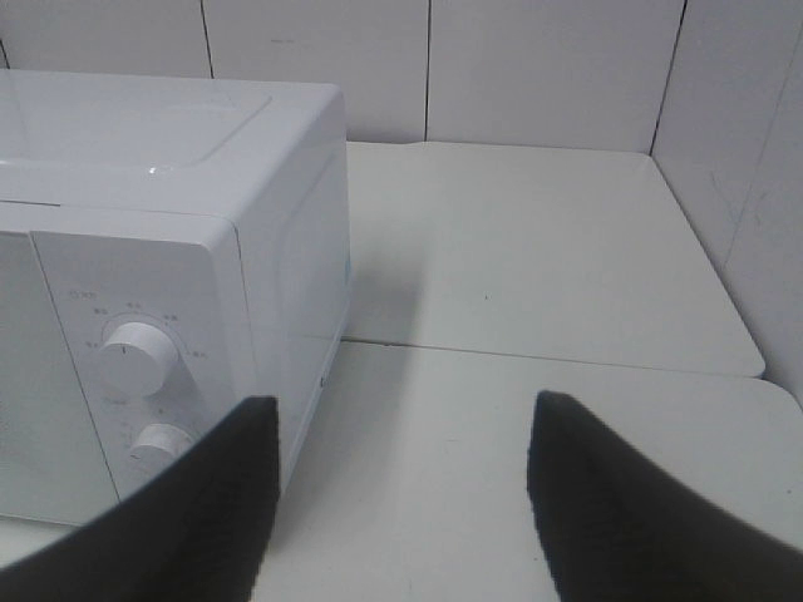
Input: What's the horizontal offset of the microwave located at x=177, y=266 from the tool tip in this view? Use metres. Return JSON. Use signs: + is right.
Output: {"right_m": -0.104}
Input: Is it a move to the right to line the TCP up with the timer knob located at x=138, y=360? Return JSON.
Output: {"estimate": false}
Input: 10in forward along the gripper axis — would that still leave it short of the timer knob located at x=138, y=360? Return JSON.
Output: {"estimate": false}
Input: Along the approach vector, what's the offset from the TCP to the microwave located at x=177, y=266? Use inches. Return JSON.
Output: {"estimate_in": 7.4}
